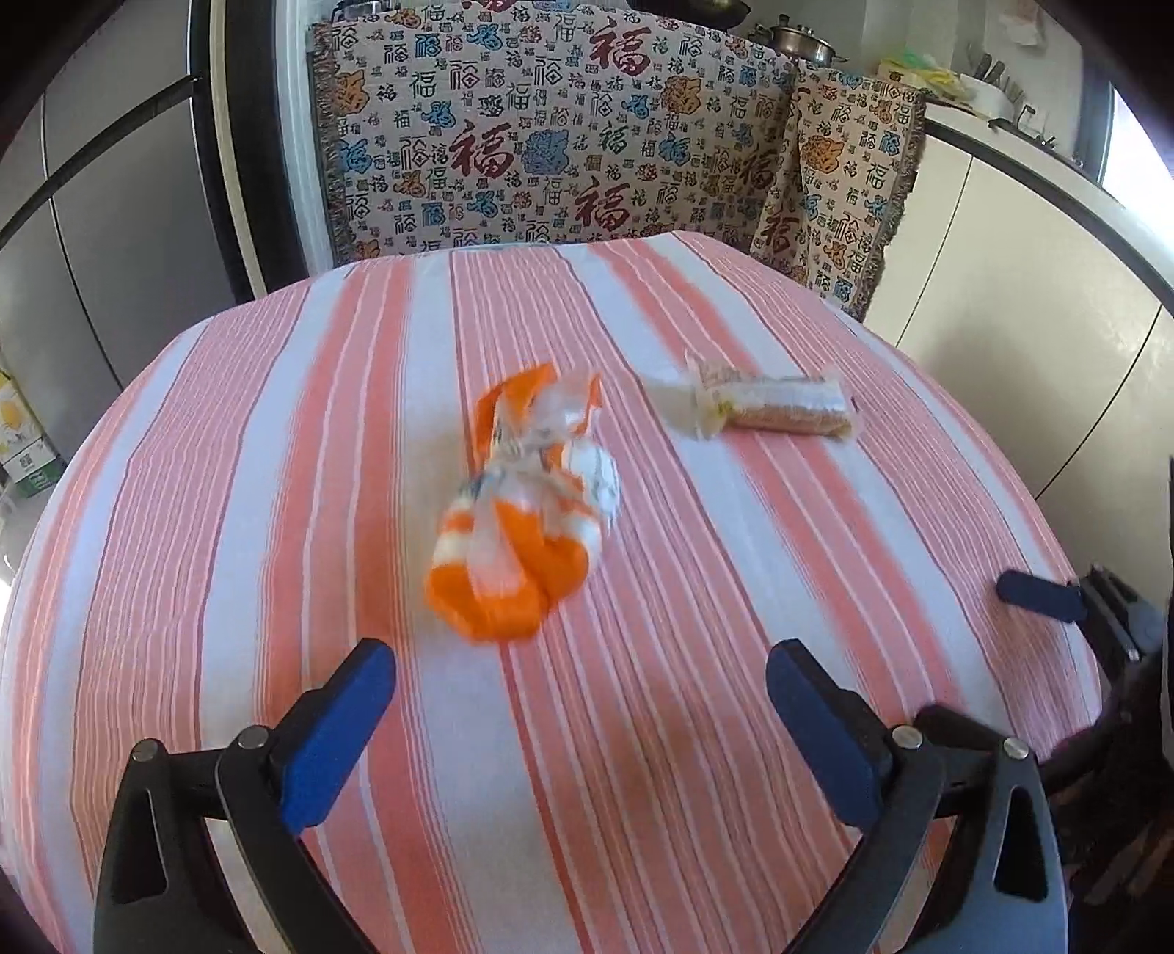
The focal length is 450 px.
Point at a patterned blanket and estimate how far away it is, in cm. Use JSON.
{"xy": [558, 133], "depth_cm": 61.8}
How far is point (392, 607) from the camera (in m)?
0.13
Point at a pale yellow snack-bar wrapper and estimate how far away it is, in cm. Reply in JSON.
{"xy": [771, 404], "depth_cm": 18.8}
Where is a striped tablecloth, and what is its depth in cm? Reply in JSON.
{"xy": [294, 456], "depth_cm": 16.8}
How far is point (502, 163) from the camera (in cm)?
64.7
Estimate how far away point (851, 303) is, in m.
0.75
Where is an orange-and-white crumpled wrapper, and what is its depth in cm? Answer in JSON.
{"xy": [525, 518], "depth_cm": 11.6}
